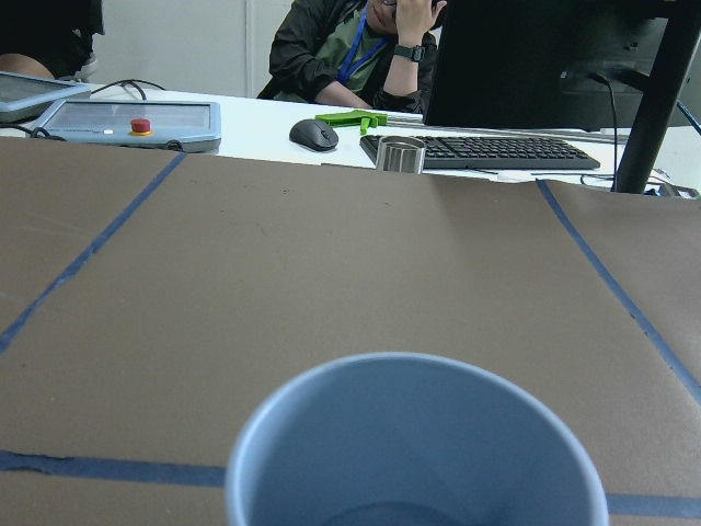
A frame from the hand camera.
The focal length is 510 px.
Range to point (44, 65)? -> The depth is 1341 millimetres.
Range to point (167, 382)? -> The depth is 269 millimetres.
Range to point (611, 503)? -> The depth is 230 millimetres.
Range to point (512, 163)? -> The depth is 927 millimetres.
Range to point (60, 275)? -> The depth is 345 millimetres.
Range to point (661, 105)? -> The depth is 612 millimetres.
